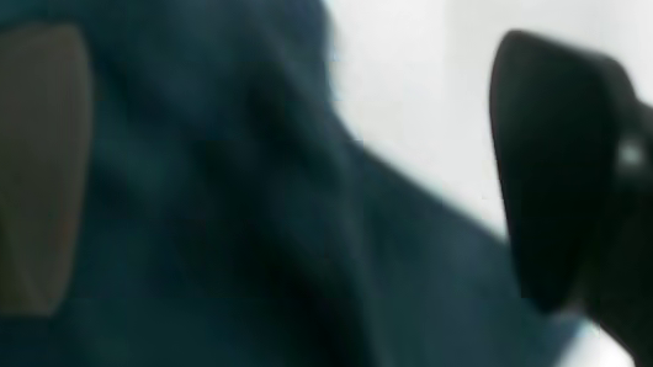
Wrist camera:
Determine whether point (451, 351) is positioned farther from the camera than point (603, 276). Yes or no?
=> Yes.
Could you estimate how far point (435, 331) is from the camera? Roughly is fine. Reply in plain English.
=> Somewhere near 20 cm.
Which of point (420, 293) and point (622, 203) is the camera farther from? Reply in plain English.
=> I think point (420, 293).
